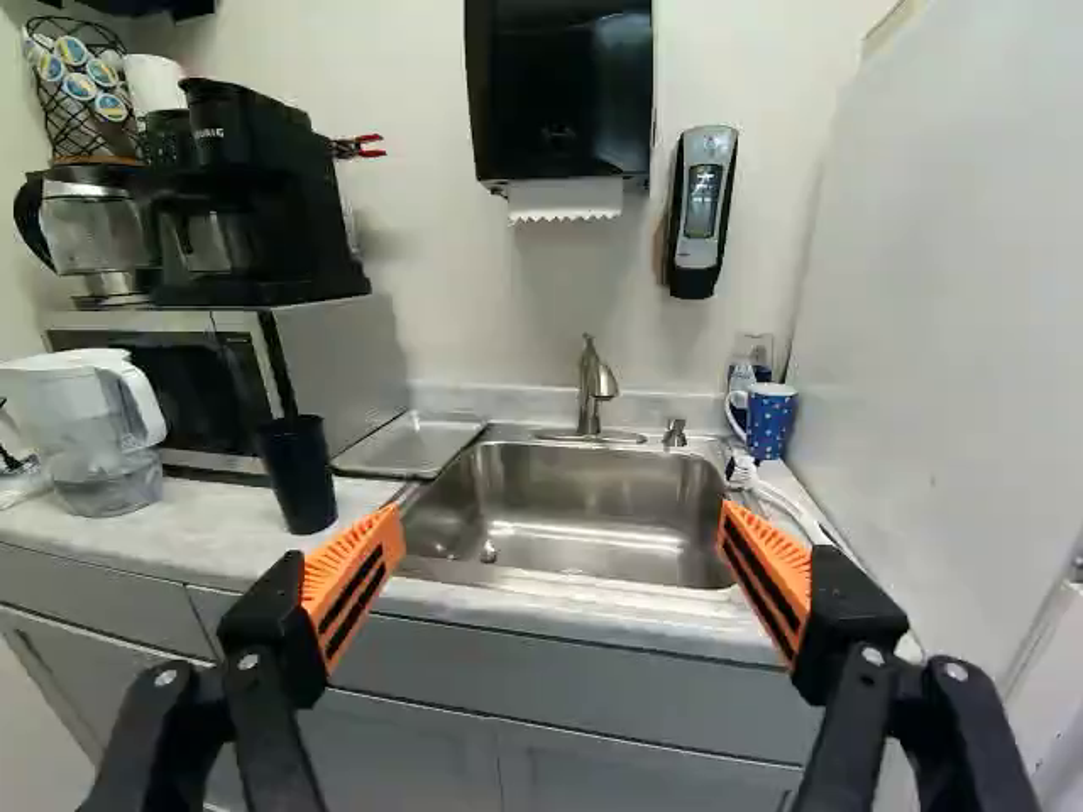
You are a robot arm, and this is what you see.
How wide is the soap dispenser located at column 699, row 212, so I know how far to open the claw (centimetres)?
Something like 10.9 cm.
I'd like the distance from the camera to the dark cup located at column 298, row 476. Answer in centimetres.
That's 58.3 cm.
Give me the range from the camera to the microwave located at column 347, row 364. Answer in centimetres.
About 82.2 cm from the camera.
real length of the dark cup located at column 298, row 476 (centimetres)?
It comes to about 18.1 cm.
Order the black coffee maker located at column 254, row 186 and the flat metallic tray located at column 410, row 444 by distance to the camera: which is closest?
The black coffee maker is in front.
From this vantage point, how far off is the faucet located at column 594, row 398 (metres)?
0.862 m from the camera.
